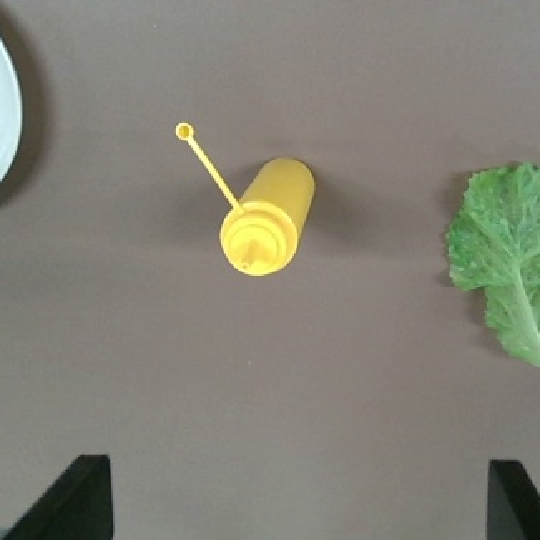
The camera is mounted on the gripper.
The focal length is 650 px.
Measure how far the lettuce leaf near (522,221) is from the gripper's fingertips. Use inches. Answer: about 15.1 in
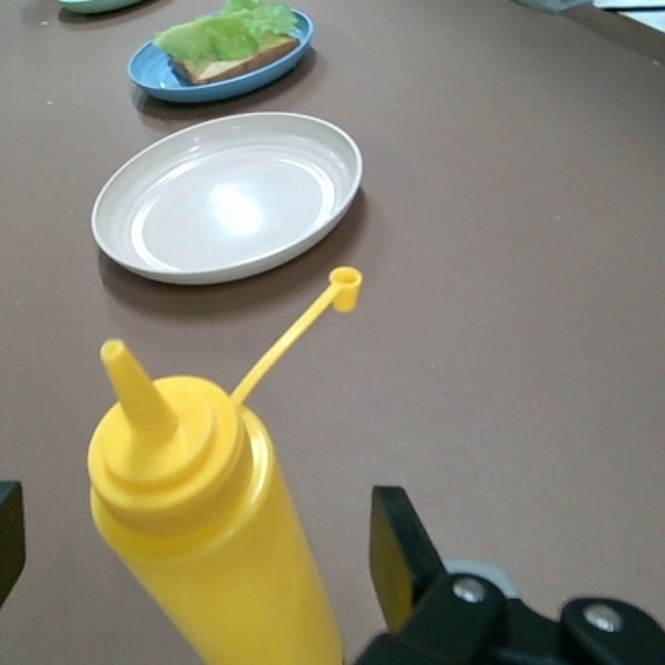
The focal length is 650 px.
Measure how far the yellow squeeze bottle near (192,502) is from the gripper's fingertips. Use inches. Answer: about 1.0 in
